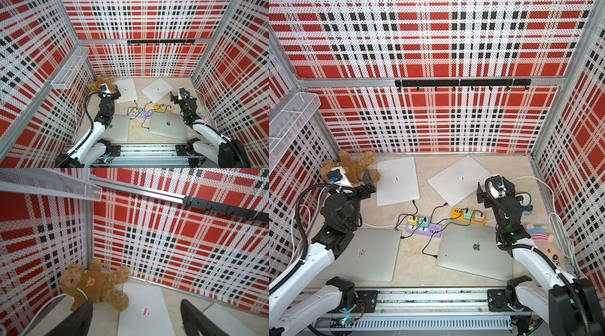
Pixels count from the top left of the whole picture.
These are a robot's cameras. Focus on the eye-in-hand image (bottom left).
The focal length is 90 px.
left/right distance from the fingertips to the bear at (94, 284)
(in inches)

From here, 6.7 in left.

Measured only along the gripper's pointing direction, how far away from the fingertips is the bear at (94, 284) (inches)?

9.1 in.

